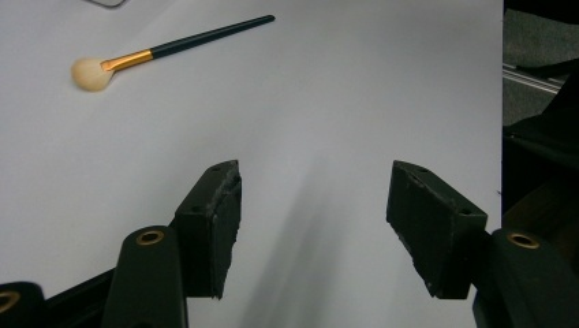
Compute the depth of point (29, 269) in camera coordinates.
0.149 meters

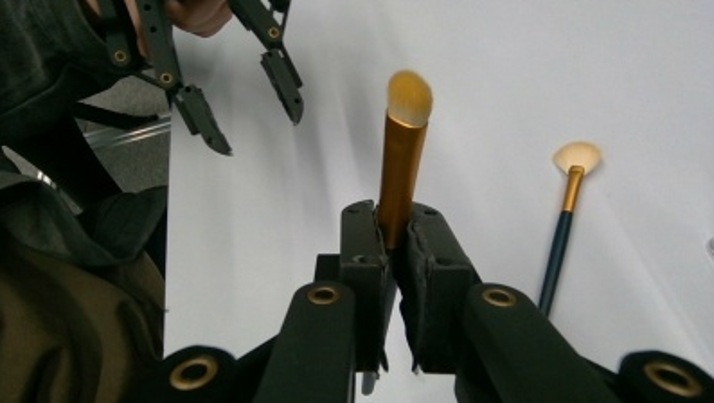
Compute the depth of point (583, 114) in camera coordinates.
0.276 meters

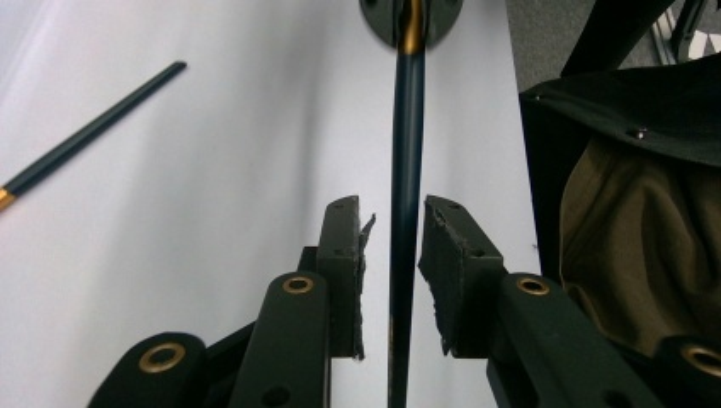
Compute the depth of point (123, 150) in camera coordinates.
0.195 meters

